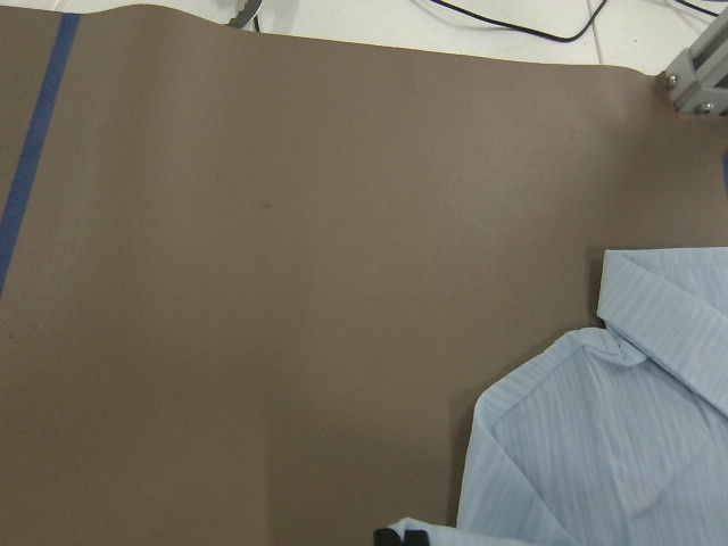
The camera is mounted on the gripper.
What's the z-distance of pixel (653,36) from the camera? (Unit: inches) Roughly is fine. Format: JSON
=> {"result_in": 20}
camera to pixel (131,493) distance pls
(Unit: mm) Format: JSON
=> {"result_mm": 217}
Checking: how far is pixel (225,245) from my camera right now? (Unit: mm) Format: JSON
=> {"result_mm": 264}
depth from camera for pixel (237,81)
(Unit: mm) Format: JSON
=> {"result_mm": 302}
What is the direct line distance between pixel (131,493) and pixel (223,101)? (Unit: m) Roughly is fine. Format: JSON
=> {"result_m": 0.20}
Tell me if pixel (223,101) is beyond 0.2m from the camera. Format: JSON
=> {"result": true}
